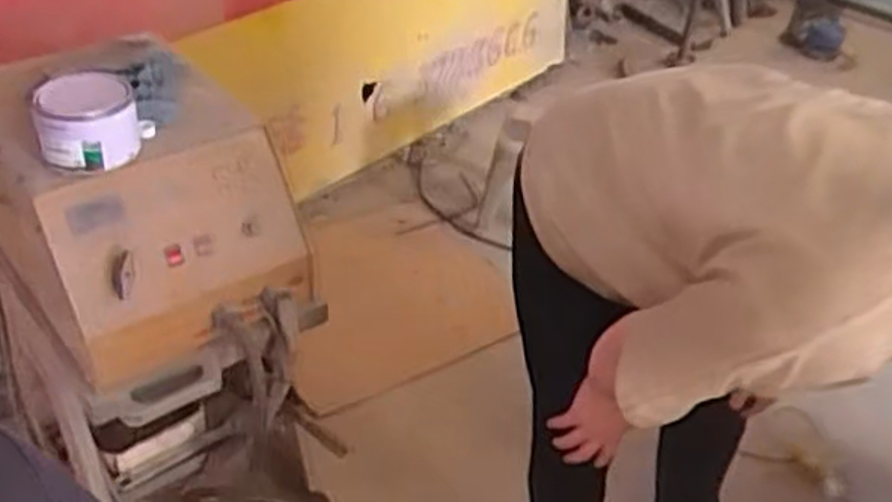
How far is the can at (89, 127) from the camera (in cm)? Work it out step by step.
Opposite edges: (32, 123), (146, 124)
Actual size ~ 16.1 cm
Size in pixels = sqrt((146 - 32)**2 + (124 - 123)**2) = 114 px
Focal length ~ 940 px
Distance = focal length * actual size / size in pixels = 940 * 16.1 / 114 = 132.8 cm
